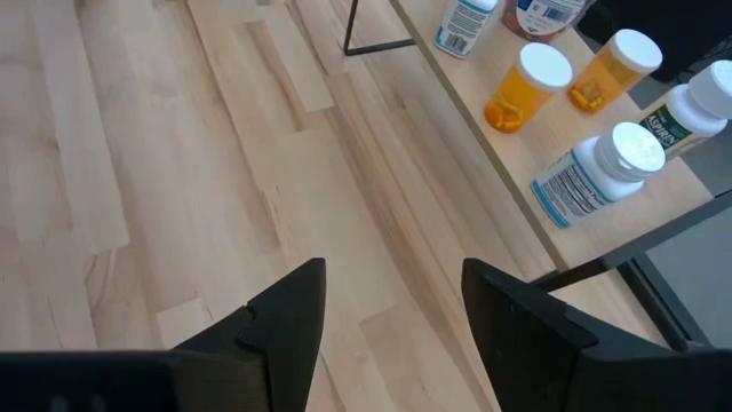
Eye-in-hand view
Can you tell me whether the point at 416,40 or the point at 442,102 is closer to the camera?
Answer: point at 416,40
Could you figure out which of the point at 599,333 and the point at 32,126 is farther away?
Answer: point at 32,126
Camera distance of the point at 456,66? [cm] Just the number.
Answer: 36.4
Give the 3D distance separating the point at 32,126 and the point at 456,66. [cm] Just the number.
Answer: 46.3
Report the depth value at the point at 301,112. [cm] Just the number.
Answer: 48.5
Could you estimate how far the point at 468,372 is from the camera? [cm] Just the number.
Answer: 38.8
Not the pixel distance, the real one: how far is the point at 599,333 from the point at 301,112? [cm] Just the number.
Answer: 46.3
